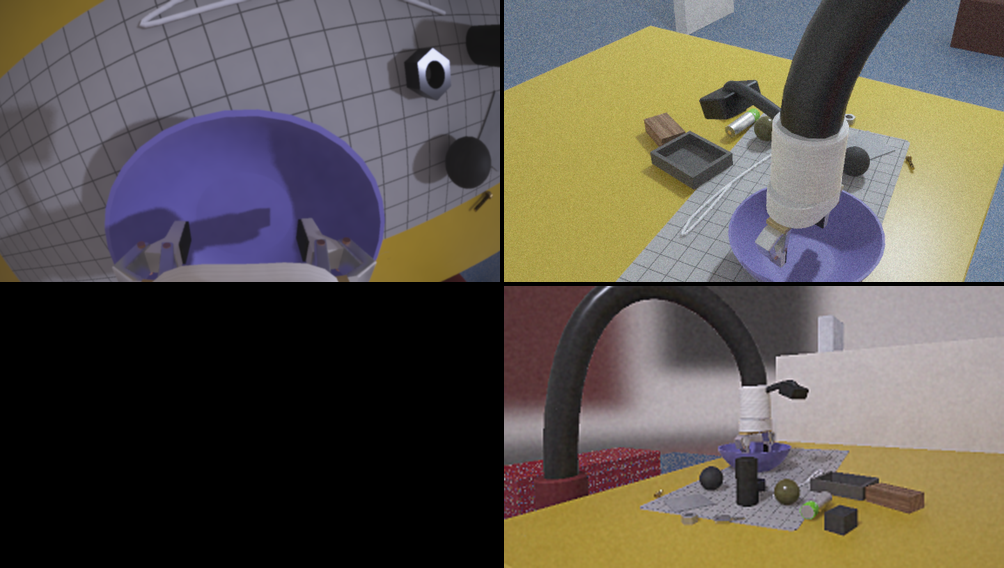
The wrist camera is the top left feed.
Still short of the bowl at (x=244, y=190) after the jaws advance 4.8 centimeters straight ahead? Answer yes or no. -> No.
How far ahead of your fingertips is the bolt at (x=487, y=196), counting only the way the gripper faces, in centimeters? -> About 2.5 centimeters.
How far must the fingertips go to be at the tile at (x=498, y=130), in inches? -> About 10.3 inches.
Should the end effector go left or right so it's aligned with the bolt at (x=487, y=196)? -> Right.
